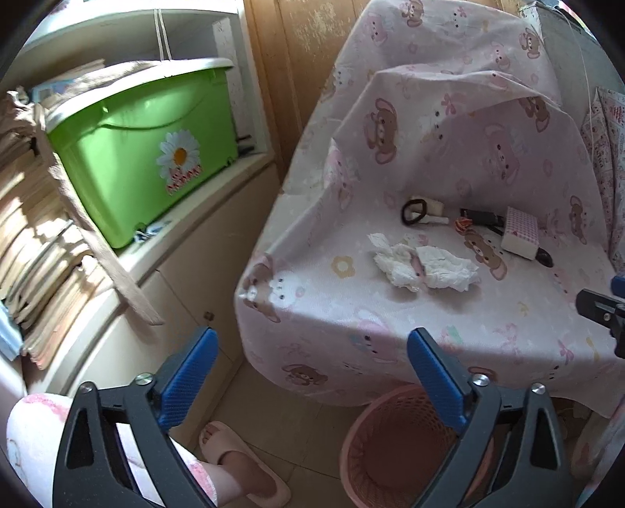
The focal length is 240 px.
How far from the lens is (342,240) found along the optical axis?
28.3 centimetres

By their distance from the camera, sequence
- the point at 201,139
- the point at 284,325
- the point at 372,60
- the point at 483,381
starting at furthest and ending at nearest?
1. the point at 201,139
2. the point at 372,60
3. the point at 284,325
4. the point at 483,381

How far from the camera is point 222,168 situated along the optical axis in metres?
0.51

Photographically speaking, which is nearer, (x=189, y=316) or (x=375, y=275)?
(x=375, y=275)

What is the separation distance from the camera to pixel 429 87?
21.5cm

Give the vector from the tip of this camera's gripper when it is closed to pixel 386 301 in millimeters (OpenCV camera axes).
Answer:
(69, 2, 80)

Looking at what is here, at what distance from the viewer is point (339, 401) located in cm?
42.0

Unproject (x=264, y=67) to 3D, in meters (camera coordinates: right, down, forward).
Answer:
(-0.142, -0.592, 0.548)

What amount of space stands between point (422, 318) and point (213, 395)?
0.54m

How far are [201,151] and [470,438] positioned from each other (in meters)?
0.55

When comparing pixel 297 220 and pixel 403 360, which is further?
pixel 297 220

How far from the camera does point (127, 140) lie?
10.15 inches

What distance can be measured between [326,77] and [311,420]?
907mm

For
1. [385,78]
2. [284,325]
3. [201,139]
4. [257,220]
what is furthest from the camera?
[257,220]

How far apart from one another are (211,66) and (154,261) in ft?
1.32

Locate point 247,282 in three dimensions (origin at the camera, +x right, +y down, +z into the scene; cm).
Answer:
(-6.7, 2.3, 24.7)

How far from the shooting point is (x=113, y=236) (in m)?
0.30

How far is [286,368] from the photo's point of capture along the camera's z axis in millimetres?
333

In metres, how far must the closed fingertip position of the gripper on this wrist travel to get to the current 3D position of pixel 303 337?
0.11

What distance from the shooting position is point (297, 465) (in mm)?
400

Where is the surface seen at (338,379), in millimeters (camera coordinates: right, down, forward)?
(46, 200, 369)

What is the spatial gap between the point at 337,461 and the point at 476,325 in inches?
18.07

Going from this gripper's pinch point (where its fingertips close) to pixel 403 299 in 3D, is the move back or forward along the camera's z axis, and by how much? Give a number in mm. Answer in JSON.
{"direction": "forward", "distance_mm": 78}

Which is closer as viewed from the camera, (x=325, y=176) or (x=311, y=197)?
(x=325, y=176)

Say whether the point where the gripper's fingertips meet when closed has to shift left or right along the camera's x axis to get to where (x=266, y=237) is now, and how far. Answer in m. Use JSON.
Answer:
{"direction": "left", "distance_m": 0.060}

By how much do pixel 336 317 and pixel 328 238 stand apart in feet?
0.36

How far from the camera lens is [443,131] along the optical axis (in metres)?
0.23
